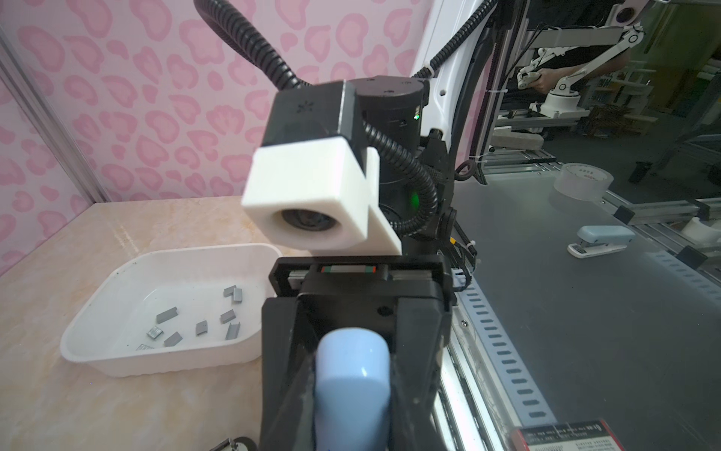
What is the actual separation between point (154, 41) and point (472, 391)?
79.5 cm

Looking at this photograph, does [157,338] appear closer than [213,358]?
No

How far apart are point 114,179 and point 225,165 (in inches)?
11.49

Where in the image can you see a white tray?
(98, 352)

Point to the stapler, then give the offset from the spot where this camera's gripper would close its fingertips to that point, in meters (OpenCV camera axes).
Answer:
[353, 382], offset (0.002, -0.008, -0.021)

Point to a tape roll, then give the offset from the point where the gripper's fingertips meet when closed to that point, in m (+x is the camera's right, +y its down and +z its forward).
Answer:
(582, 182), offset (0.543, -0.144, 0.495)

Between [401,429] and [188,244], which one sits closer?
[401,429]

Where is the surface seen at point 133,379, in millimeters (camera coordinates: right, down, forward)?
(-272, 181, 315)

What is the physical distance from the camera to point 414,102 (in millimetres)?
149

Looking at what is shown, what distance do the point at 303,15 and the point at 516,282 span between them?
609 mm

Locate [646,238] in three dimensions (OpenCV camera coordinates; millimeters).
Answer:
(567, 25, 484)

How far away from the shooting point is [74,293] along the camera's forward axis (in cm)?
42.1

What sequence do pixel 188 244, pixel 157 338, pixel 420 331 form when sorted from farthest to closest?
pixel 188 244 → pixel 157 338 → pixel 420 331

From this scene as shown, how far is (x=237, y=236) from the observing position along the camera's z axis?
0.529 m

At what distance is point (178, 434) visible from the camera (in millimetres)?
272

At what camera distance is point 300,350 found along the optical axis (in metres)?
0.124

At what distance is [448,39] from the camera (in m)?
0.269

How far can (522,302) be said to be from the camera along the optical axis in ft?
1.270

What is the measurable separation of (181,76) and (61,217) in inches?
16.62

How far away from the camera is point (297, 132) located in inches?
2.91
